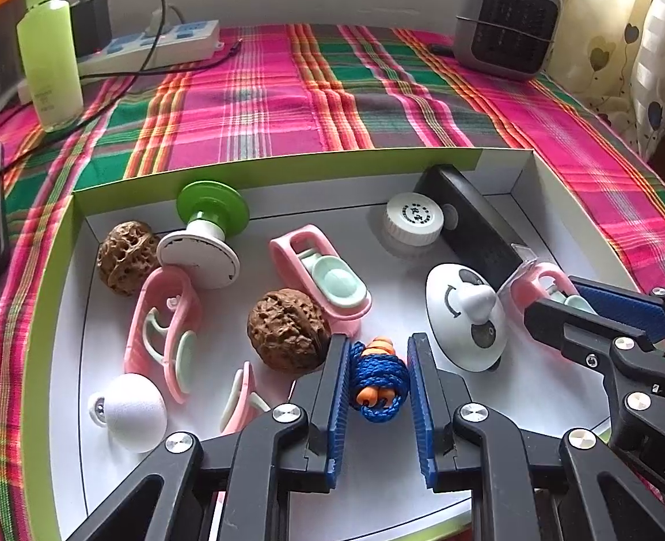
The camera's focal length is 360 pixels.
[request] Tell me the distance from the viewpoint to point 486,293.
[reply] About 4.8 in from the camera.
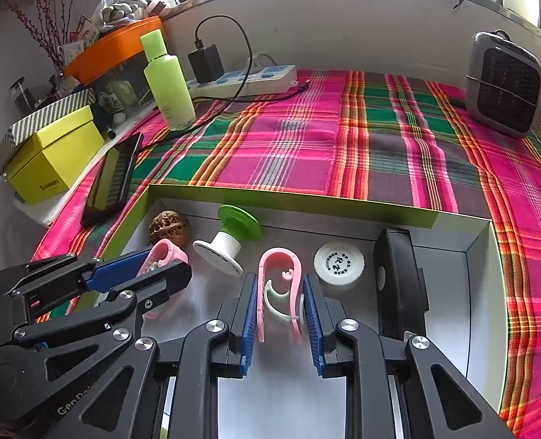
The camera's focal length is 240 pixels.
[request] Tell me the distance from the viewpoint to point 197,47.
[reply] About 12.8 in from the camera.
